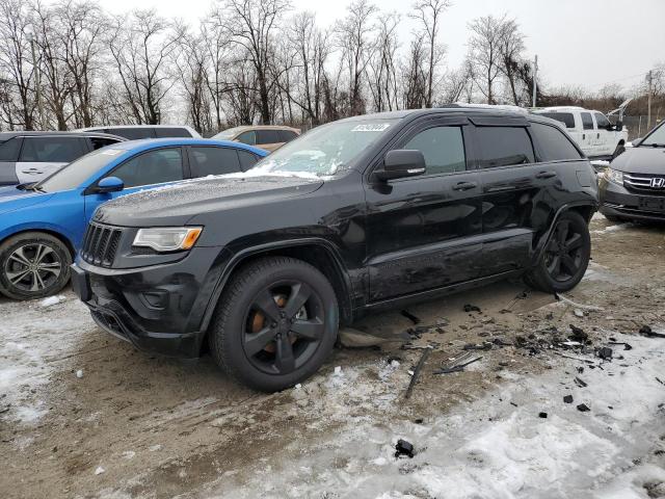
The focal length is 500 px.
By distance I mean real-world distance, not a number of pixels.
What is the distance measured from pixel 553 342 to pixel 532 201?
1.27 m

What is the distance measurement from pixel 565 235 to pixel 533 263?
647 millimetres

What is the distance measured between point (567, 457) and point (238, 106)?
130ft

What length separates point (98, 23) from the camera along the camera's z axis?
35.8m

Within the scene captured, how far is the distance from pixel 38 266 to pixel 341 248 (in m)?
3.61

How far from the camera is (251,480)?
237 cm

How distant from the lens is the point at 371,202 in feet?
11.2

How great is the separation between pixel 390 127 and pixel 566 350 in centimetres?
207

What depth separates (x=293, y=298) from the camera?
3.11 meters

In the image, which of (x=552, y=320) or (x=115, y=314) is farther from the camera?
(x=552, y=320)

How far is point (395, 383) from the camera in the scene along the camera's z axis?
10.6ft

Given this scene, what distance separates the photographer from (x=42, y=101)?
31.3 metres

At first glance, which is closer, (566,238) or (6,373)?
(6,373)

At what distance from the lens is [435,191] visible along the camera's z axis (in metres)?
3.71

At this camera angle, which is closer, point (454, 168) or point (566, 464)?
point (566, 464)

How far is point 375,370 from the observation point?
3422 millimetres

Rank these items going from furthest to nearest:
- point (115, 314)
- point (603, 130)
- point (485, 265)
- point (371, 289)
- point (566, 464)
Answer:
1. point (603, 130)
2. point (485, 265)
3. point (371, 289)
4. point (115, 314)
5. point (566, 464)

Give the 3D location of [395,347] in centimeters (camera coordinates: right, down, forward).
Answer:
(47, 74, 377)

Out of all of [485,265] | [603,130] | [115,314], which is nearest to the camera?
[115,314]

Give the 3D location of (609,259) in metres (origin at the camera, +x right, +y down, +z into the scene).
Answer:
(3.42, 0.12, 6.21)

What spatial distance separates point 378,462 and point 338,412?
0.52 metres

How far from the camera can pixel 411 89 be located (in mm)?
42438

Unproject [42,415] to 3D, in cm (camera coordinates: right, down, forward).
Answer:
(-175, 100, 303)
